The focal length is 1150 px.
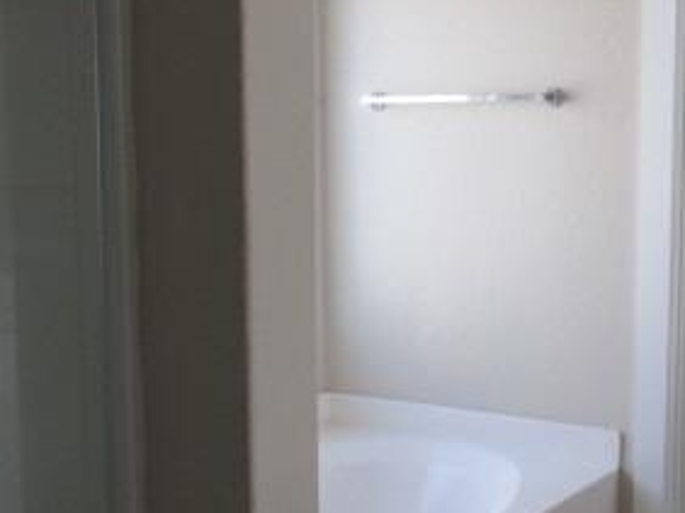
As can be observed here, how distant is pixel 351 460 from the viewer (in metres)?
3.31

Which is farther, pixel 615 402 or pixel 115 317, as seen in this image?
pixel 615 402

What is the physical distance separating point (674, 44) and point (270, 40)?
5.33 feet

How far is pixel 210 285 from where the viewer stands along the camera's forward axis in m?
1.62

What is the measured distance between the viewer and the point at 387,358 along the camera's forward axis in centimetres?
352

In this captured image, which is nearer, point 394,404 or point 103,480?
point 103,480

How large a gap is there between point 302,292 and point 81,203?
1.21 ft

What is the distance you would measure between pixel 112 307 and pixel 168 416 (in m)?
0.18

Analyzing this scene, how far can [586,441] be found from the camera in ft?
10.3

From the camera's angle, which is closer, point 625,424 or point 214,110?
point 214,110

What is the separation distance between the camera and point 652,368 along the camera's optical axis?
299cm

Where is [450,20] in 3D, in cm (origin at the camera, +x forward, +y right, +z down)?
(328, 31, -67)

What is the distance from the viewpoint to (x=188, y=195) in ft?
5.38

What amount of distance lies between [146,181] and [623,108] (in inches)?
66.4

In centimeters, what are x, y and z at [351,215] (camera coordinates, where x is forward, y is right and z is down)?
(356, 3, -13)

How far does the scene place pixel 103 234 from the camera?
1.74 metres

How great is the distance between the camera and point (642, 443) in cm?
303

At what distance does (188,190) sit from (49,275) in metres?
0.32

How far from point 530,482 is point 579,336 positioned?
450 mm

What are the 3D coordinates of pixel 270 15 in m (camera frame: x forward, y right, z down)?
(1.59, -0.09, -0.33)

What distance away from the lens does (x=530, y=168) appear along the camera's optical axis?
10.4 ft
